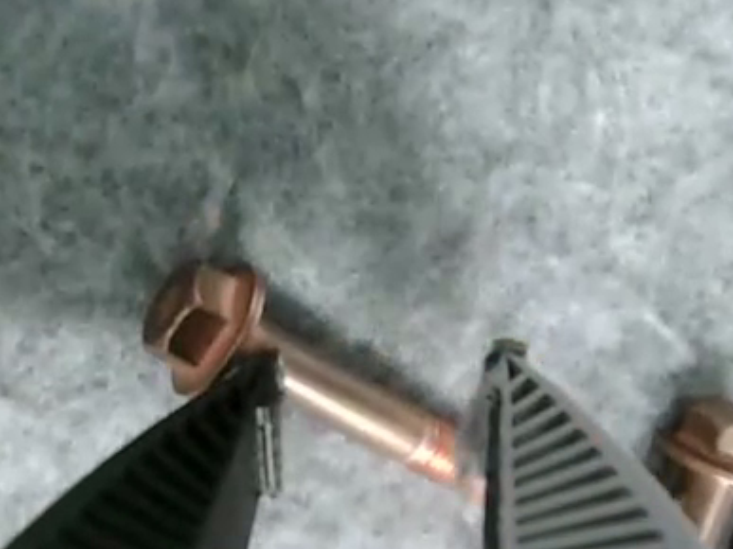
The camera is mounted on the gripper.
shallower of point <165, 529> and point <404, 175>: point <165, 529>
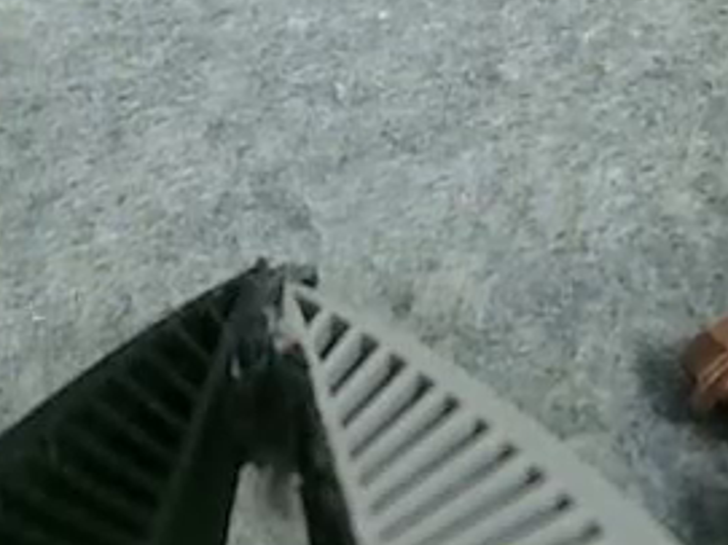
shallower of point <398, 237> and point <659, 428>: point <659, 428>
